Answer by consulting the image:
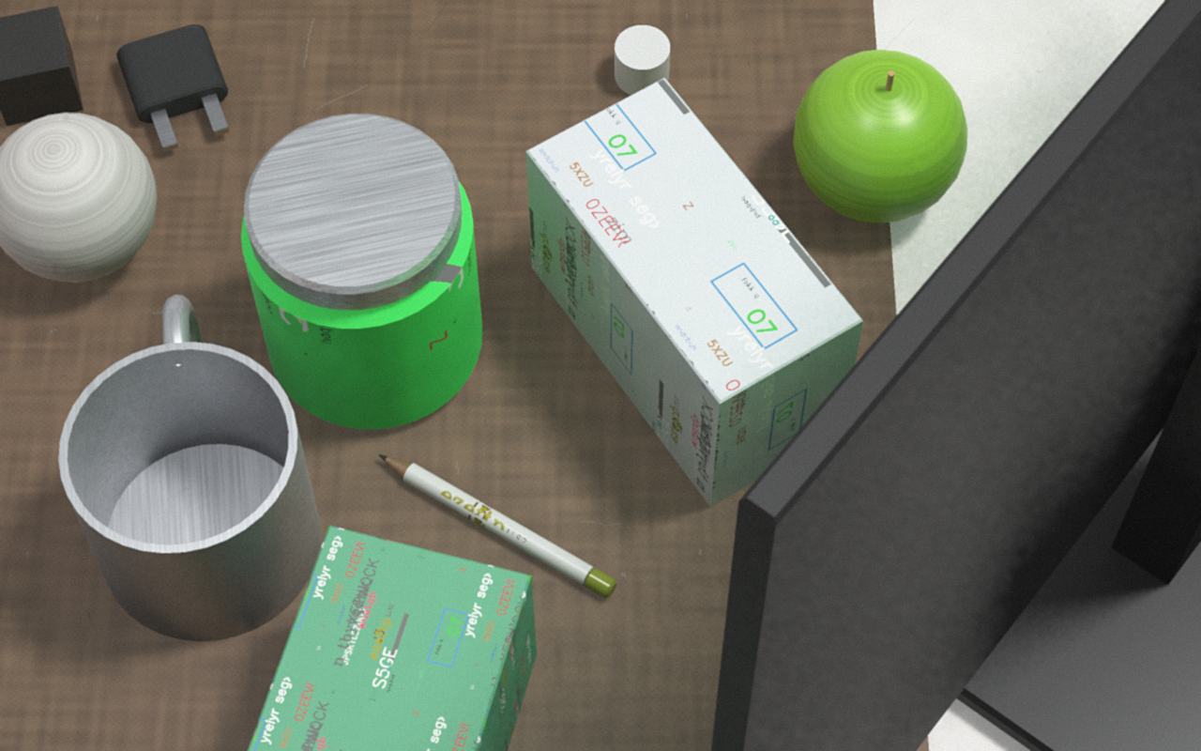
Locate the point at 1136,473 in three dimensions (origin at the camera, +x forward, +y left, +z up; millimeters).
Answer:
(891, -204, -37)

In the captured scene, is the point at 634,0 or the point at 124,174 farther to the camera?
the point at 634,0

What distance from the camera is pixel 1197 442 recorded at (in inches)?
30.94

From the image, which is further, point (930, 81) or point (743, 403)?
point (930, 81)

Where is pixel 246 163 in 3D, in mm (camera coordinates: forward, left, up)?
(974, 147, 88)

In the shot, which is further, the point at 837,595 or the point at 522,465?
the point at 522,465

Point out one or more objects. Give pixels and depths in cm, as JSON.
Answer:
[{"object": "cap", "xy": [641, 58], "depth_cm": 97.6}, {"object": "box", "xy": [687, 286], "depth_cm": 84.6}]

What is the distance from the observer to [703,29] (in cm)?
100.8

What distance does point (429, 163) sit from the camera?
0.850m

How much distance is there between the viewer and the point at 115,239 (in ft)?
2.977

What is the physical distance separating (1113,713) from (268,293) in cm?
34.0

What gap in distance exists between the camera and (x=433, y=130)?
98.2 cm

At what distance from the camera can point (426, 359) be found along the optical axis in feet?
2.865

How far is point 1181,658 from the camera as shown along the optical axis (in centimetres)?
85.4

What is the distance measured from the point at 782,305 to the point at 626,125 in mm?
97

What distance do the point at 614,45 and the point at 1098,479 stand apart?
1.153 ft

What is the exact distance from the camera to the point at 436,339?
0.868 meters

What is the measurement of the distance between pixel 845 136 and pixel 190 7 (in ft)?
0.983
